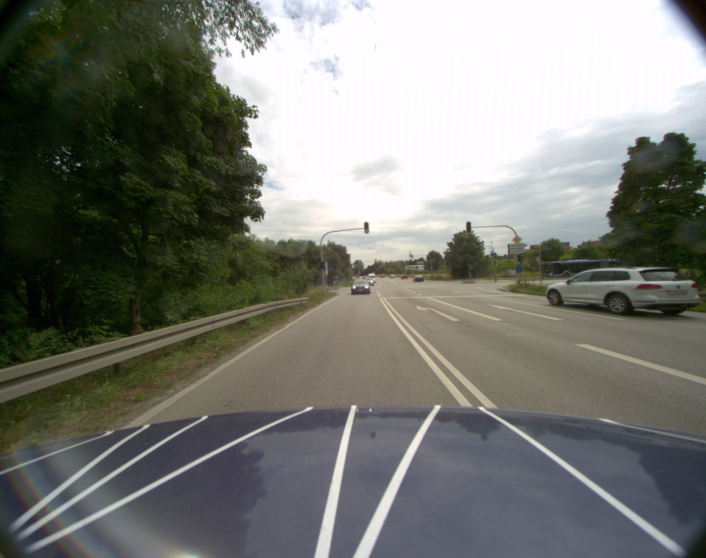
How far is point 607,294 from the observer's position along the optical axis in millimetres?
9093

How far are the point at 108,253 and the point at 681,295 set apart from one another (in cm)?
1611

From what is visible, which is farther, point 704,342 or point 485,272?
point 485,272

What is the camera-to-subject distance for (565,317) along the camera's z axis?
9403 mm

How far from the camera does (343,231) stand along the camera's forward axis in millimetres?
22352

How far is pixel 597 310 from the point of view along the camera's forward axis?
10.8 m

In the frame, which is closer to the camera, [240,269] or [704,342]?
[704,342]

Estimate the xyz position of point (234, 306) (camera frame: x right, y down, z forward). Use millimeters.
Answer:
(-5281, 1106, 10940)

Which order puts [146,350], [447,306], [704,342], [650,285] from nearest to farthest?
[146,350], [704,342], [650,285], [447,306]

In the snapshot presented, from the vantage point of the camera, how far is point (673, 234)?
16101mm

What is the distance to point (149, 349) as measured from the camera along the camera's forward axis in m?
3.93

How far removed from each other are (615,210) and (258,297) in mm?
27777

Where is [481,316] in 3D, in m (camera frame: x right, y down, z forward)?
(5.13, 1.39, 10.01)

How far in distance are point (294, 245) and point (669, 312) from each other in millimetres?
53546

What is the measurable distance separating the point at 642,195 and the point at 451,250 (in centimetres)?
3590

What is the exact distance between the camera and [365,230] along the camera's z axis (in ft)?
72.0

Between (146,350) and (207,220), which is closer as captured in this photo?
(146,350)

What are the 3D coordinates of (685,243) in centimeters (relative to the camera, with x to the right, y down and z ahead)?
(2173, -253, 1625)

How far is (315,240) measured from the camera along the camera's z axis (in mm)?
56220

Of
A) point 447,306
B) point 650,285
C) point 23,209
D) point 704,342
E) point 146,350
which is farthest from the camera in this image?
point 447,306

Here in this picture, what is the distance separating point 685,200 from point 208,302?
28.8 m

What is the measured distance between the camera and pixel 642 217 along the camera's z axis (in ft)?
57.5

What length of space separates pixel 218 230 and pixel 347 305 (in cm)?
852
